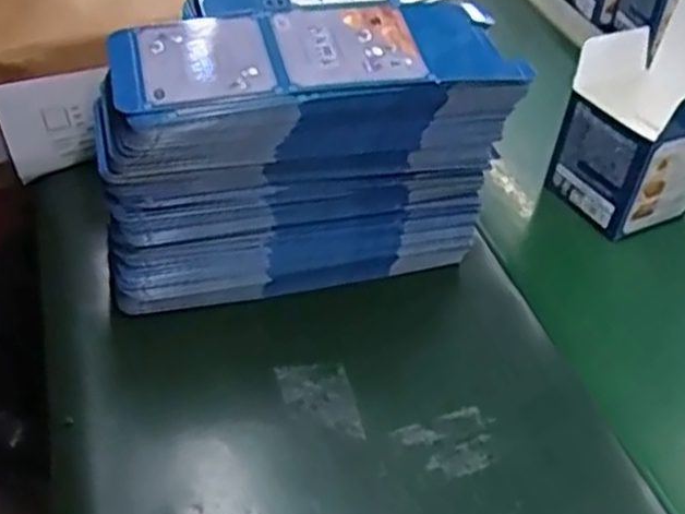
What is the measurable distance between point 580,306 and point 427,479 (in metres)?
0.299

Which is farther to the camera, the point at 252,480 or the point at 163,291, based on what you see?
the point at 163,291

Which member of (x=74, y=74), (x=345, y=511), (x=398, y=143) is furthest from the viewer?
(x=74, y=74)

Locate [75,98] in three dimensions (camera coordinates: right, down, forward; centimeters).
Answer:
(-19.1, -11.3, 57.7)

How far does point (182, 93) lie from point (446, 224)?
202 mm

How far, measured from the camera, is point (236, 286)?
52.7cm

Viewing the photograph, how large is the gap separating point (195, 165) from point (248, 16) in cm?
10.2

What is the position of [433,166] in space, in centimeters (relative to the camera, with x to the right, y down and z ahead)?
(5.7, -5.7, 51.3)

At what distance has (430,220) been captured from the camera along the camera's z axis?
546mm

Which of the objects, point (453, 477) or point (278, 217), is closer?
point (453, 477)

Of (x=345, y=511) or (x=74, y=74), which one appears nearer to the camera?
(x=345, y=511)

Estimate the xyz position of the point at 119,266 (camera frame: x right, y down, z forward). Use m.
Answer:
(-0.137, 0.006, 0.498)

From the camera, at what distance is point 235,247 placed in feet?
1.674

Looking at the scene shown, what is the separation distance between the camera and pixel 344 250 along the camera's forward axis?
0.539m

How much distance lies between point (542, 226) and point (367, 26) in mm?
269

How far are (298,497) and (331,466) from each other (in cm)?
2.6

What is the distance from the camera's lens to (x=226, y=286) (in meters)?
0.524

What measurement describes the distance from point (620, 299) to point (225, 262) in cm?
34.7

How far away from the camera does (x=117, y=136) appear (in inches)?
17.46

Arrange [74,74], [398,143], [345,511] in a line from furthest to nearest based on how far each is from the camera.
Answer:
[74,74] → [398,143] → [345,511]

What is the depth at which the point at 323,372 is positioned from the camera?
0.500m

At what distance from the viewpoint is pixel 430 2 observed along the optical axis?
531 mm

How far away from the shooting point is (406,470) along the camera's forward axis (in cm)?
45.8
